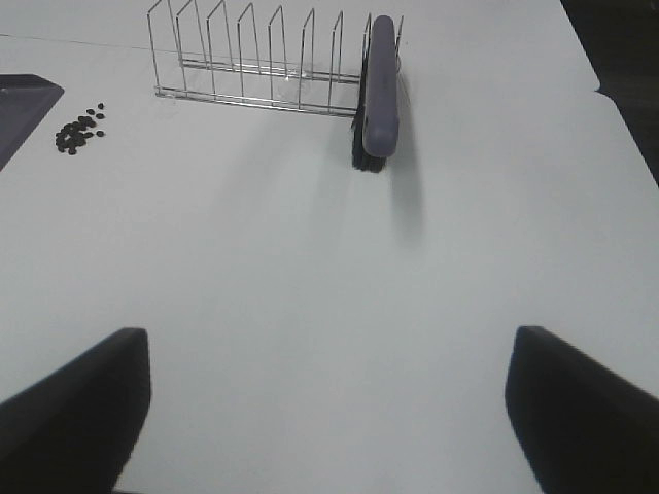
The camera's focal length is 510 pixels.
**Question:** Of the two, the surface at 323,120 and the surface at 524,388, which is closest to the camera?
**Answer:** the surface at 524,388

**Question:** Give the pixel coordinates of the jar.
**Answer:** no jar visible

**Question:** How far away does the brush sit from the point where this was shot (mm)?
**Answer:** 438 millimeters

